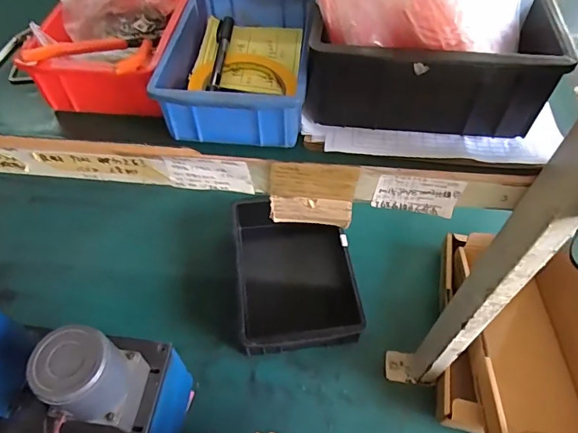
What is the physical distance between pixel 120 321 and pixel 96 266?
0.411 ft

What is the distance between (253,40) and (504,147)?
0.924 feet

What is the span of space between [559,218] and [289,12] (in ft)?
1.133

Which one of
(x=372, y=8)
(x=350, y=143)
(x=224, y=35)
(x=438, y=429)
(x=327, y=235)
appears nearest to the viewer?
(x=372, y=8)

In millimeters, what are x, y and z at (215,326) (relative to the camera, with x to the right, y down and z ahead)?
(-128, 193, 765)

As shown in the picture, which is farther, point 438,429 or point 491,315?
point 438,429

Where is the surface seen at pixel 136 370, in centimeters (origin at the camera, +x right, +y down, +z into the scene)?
(-17.4, 17.6, 49.6)

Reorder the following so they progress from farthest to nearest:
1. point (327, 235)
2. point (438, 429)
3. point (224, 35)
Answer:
point (327, 235)
point (438, 429)
point (224, 35)

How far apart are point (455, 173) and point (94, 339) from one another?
383mm

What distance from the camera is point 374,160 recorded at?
1.292 feet

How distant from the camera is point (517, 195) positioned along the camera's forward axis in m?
0.409

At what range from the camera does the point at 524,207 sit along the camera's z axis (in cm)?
40.1

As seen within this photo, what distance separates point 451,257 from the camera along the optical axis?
2.605ft

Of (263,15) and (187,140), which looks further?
(263,15)

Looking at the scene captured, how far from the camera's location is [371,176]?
1.346ft

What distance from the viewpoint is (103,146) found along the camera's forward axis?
412 mm

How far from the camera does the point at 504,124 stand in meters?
0.380

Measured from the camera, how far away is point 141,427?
503 millimetres

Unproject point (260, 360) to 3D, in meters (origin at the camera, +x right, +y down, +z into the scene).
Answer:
(-0.047, 0.243, 0.735)

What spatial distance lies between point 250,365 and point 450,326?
337 mm

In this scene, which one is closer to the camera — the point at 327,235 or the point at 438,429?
the point at 438,429

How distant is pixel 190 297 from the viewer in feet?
2.645

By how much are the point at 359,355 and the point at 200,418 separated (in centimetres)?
27.8
